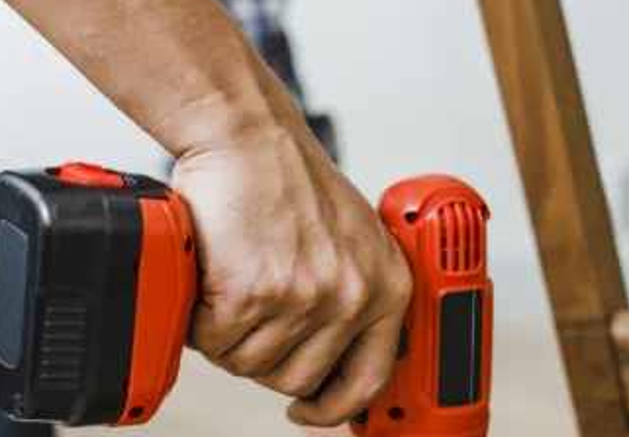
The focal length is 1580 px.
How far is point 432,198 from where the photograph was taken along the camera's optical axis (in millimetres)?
917

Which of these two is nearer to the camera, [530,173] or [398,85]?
[530,173]

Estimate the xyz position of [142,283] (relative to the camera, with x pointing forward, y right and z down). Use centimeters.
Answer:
(82, -9, 3)

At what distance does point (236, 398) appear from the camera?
2166 mm

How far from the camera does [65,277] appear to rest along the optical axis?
809mm

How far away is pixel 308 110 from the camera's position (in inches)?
51.7

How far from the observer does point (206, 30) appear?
855 mm

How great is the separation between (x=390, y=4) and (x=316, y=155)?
1705 millimetres

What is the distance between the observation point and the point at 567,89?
1.03 metres

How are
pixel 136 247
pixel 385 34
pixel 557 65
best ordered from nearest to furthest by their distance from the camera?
pixel 136 247, pixel 557 65, pixel 385 34

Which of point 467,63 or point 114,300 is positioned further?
point 467,63

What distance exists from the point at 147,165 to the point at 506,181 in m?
0.62

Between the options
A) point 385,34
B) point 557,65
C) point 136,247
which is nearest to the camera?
point 136,247

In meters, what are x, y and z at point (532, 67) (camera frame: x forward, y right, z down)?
(1.02, 0.14, -0.10)

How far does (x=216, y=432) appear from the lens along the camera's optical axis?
77.5 inches

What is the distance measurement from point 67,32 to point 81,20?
0.01m

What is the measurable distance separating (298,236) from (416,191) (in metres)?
0.10

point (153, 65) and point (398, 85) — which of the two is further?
point (398, 85)

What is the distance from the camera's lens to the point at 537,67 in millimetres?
1023

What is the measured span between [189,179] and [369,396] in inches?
6.6

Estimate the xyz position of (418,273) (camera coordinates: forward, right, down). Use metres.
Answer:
(0.91, 0.06, 0.03)

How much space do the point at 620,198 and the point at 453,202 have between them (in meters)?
1.91

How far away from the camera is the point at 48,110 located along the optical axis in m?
2.35
